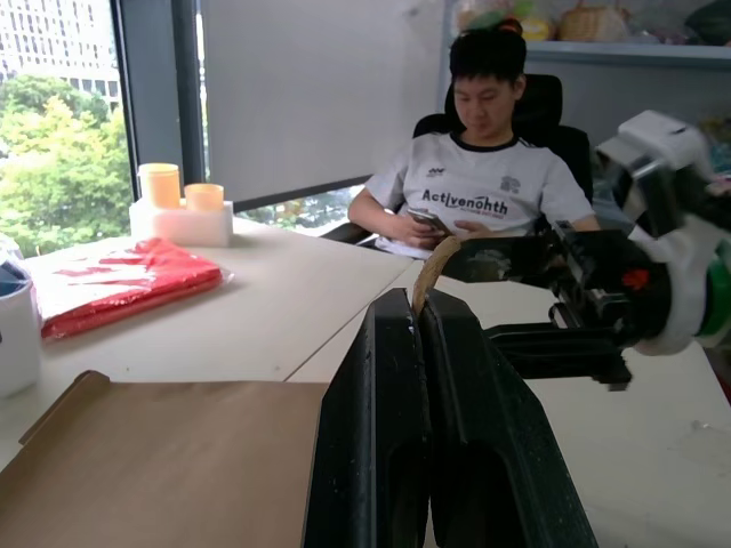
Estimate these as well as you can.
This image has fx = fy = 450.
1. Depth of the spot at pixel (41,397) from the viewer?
36.2 centimetres.
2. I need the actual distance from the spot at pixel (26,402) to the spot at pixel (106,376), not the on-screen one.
5.9 centimetres.
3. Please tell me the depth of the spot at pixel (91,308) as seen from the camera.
46.5 centimetres.
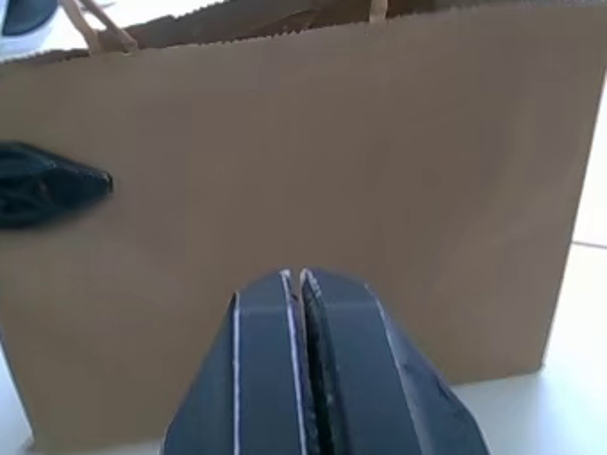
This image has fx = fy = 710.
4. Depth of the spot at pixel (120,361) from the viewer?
25.3 centimetres.
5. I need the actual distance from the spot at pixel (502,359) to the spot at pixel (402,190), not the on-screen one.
9.3 centimetres.
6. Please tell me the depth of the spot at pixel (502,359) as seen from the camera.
28.0 centimetres.
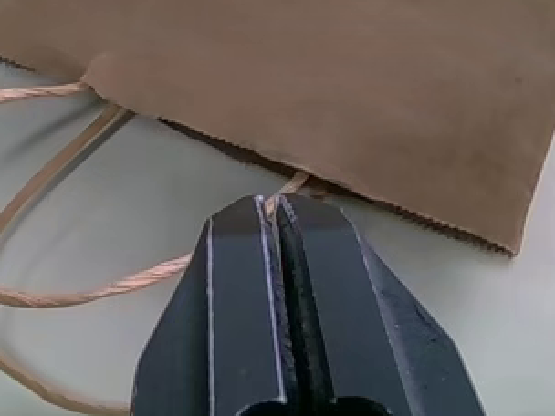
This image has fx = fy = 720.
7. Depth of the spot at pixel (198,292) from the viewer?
7.5 centimetres.
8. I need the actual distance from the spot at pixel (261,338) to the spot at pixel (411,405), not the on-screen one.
1.5 centimetres.
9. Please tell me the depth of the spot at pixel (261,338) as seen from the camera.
6.8 centimetres.
